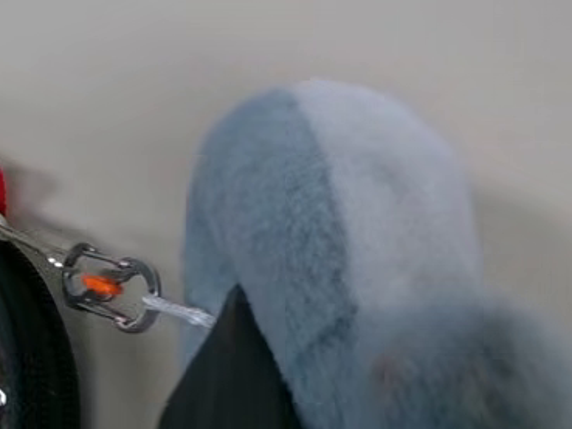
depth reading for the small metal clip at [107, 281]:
140 mm.
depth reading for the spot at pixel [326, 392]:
61 mm.
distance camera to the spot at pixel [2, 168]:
159 mm.
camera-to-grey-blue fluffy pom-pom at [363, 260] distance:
68 mm.
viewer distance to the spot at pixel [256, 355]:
65 mm.
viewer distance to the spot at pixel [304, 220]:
72 mm.
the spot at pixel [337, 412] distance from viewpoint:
60 mm.
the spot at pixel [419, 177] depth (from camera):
84 mm.
